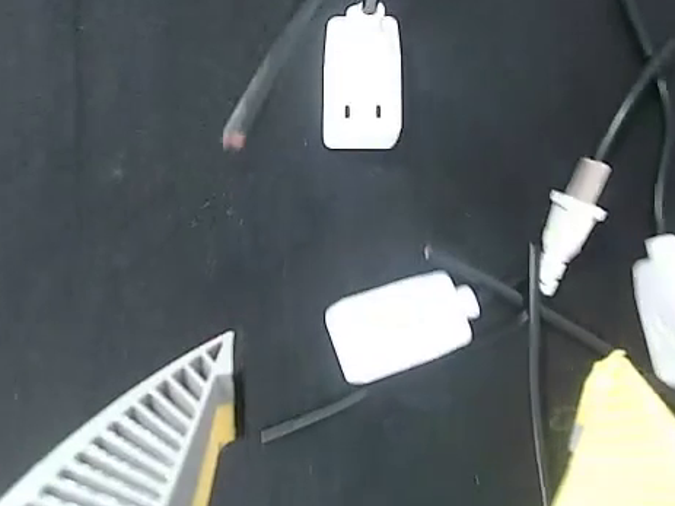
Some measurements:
the depth at the white socket located at (398, 327) in m? Reply in plain English.
It's roughly 0.243 m from the lens.

Does the point at (473, 28) sit beyond the 0.5 m mark from the camera? Reply YES or NO.
NO

Depth to the point at (360, 292), please. Measure in m. Reply in plain English.
The point at (360, 292) sits about 0.263 m away.

How do the point at (12, 395) and the point at (185, 426) compare, which is closer to the camera? Reply in plain English.
The closer one is the point at (185, 426).

distance camera the point at (366, 258)
Measure in m. Reply in plain English.
Close to 0.263 m.

What's the 3D distance the point at (169, 0) to the white socket located at (398, 327) in m? Reply in plain English.
Looks like 0.157 m.

